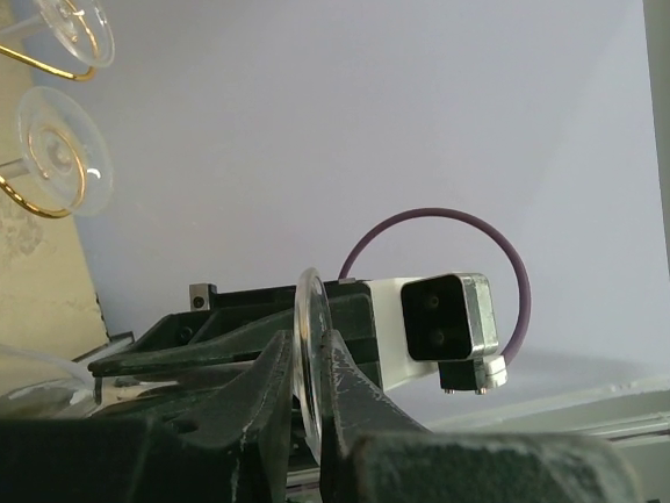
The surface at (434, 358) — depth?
Estimated at 22.6 centimeters.
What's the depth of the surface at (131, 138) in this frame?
Around 74.8 centimeters.
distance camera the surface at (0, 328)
That's 55.4 centimeters.
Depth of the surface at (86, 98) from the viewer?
The camera is 74.3 centimeters from the surface at (86, 98).
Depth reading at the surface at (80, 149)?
25.4 centimeters or so.
